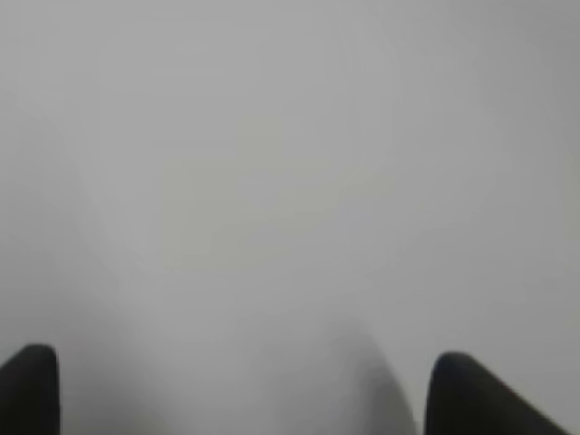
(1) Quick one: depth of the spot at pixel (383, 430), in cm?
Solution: 13.6 cm
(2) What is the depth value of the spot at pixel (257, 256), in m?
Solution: 0.156 m
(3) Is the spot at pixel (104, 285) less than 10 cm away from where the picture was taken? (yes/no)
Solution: no
